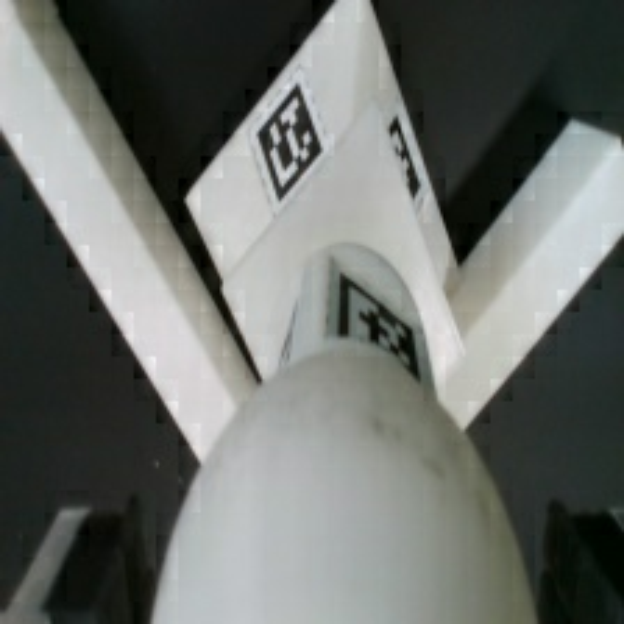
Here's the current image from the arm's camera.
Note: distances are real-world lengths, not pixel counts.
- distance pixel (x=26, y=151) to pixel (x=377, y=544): 15.0 centimetres
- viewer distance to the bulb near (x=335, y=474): 5.5 centimetres
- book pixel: not in the image
